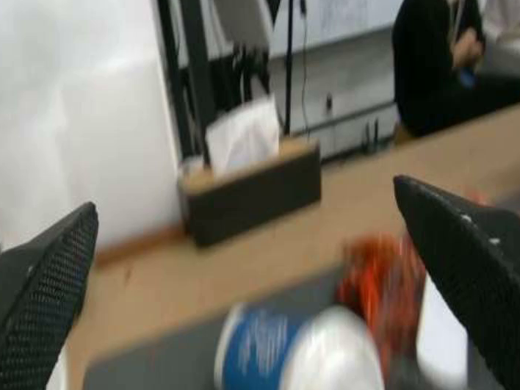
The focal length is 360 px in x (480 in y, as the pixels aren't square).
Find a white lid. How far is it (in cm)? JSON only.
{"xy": [332, 377], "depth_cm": 21.9}
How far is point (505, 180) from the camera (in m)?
0.536
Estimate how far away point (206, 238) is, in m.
0.551
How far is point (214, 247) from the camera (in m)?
0.561
